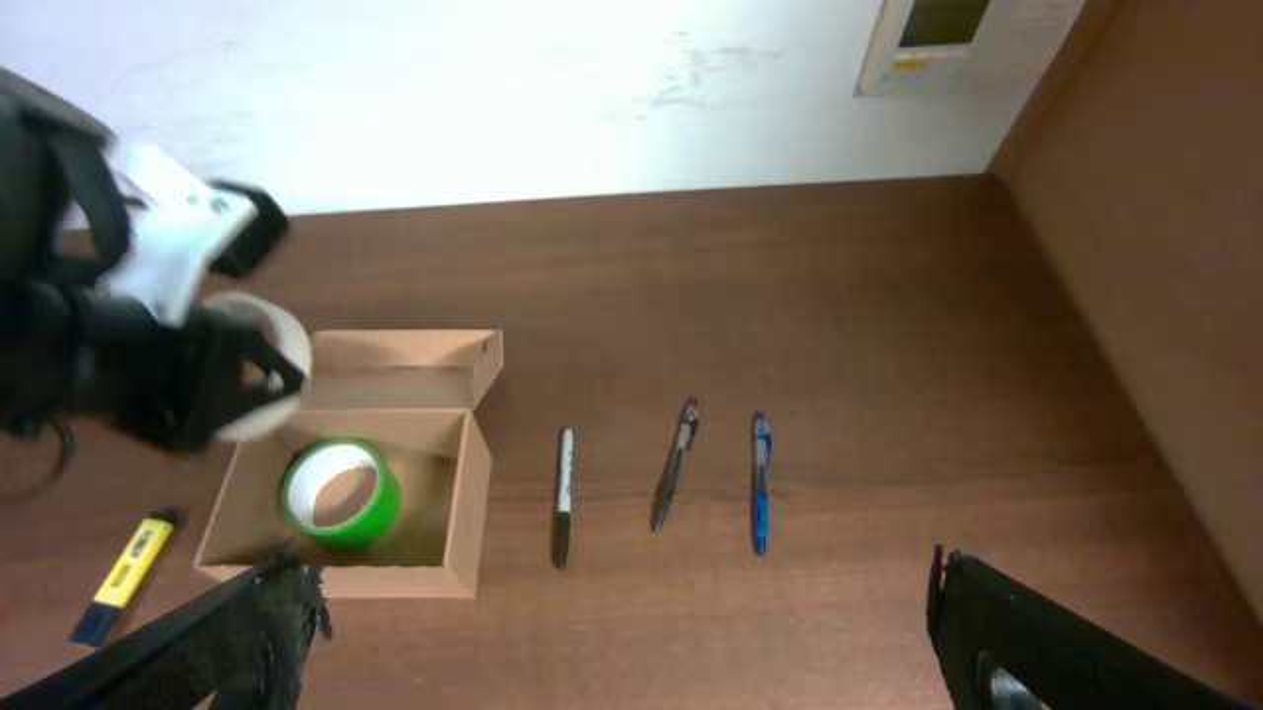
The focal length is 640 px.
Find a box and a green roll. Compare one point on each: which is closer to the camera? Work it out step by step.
Box: pixel (401, 381), depth ≈ 65.4 cm
Green roll: pixel (336, 456), depth ≈ 58.7 cm
Comparison: 58.7 < 65.4
Closer: green roll
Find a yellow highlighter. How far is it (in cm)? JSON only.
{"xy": [154, 529], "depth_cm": 57.6}
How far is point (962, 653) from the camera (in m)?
0.087
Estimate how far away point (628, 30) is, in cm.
64.9
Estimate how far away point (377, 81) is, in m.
0.673
